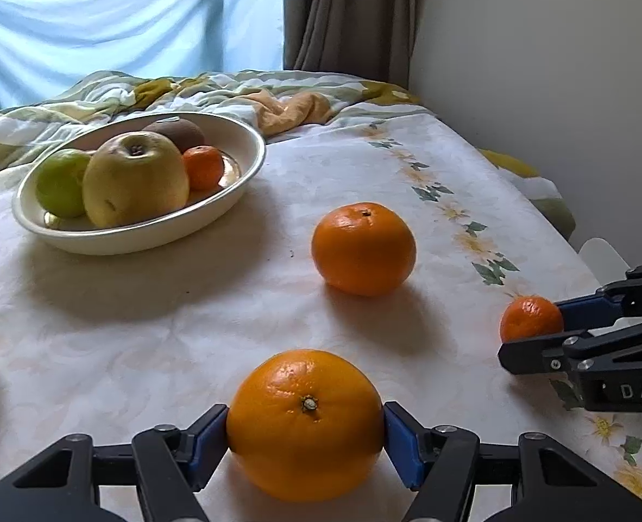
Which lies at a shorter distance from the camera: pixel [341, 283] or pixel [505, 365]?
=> Pixel [505, 365] is the nearer one.
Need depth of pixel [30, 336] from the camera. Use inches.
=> It's about 7 inches away.
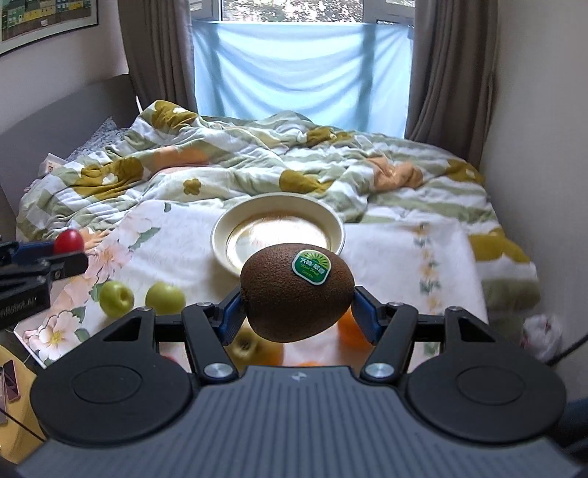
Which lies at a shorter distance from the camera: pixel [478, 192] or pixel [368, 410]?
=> Pixel [368, 410] is the nearer one.
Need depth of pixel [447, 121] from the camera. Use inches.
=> It's about 47 inches away.
